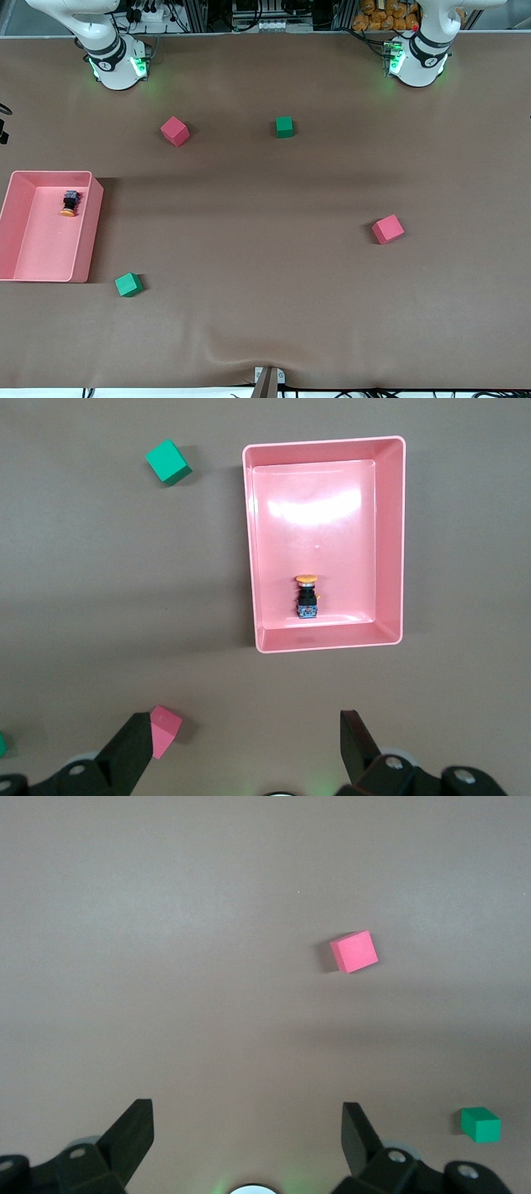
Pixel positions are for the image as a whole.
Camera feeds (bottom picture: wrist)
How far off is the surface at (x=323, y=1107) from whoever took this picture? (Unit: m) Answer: 0.686 m
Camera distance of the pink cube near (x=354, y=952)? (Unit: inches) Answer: 22.5 in
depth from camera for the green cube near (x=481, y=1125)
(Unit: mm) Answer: 643 mm
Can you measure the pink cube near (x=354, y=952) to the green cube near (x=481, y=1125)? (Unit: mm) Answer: 443 mm
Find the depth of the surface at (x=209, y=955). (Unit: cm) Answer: 62.7 cm
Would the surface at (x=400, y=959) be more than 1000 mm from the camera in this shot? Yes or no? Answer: no
